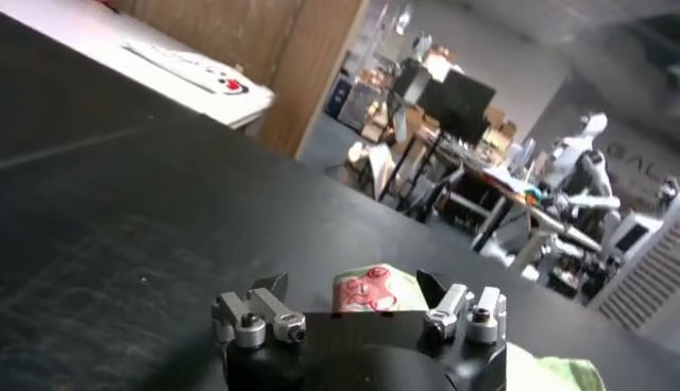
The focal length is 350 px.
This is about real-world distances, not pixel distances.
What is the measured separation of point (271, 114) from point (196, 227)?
938 mm

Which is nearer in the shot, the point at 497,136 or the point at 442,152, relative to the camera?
the point at 442,152

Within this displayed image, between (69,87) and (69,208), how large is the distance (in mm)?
252

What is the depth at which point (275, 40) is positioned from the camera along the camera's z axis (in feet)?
4.12

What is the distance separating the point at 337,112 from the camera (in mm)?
6453

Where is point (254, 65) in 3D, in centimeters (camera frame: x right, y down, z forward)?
(-31.4, -47.9, 127.4)

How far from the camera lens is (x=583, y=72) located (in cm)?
662.8

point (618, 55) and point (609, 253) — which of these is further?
point (618, 55)

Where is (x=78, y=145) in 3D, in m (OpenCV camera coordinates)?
(-0.236, -0.046, 0.312)

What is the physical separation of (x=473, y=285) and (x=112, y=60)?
67.8 centimetres

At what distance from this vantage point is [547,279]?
10.065ft

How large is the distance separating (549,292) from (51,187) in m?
0.70

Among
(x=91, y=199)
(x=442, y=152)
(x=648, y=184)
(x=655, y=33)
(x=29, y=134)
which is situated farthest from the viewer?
(x=648, y=184)

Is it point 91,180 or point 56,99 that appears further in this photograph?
point 56,99

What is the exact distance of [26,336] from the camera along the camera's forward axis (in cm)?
15.7

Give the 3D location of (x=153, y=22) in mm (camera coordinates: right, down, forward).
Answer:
(-630, -586, 1168)

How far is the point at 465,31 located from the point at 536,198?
19.969 ft

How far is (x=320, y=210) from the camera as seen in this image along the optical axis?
440mm

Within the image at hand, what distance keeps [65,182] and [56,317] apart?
0.13 m

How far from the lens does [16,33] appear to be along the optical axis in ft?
1.55

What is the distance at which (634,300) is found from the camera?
1268mm

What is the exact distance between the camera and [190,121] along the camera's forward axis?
19.52 inches

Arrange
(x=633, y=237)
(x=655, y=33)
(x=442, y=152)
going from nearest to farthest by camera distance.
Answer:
(x=633, y=237) → (x=442, y=152) → (x=655, y=33)
